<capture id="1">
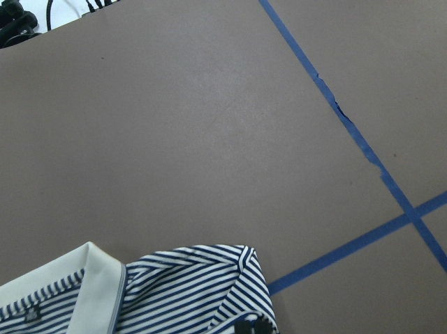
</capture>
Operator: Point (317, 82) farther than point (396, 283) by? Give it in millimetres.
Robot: 78
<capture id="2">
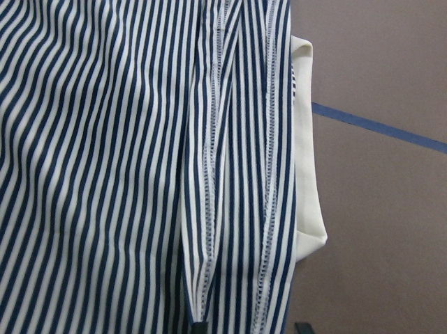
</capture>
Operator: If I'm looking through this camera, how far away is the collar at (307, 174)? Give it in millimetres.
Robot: 229
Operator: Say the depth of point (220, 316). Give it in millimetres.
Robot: 179
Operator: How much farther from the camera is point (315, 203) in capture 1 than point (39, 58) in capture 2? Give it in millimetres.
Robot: 110
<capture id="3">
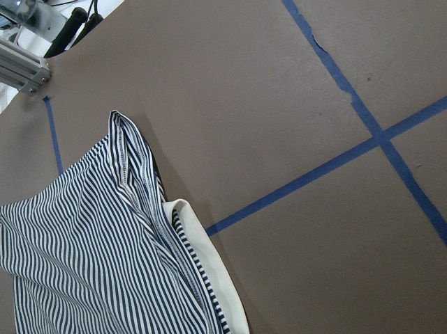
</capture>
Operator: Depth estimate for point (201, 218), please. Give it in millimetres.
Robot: 363
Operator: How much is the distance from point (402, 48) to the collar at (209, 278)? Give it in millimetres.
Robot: 294
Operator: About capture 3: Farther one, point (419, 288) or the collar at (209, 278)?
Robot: collar at (209, 278)
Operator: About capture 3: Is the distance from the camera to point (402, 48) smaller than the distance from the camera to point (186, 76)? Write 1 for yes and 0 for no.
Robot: 1
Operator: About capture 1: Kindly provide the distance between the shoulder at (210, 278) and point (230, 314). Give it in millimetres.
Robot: 35
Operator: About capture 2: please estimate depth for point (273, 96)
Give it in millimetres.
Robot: 235
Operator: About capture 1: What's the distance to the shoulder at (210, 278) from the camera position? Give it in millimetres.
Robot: 294
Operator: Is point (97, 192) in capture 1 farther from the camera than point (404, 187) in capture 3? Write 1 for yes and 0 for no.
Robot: 1
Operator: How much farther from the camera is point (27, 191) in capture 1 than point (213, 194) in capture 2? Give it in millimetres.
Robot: 146
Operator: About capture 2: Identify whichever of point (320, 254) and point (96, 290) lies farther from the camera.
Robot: point (320, 254)
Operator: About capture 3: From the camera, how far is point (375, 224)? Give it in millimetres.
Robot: 279
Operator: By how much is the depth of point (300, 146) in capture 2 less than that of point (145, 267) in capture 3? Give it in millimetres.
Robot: 136
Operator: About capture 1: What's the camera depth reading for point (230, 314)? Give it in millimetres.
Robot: 276
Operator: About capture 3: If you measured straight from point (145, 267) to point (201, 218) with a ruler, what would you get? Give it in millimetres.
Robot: 88
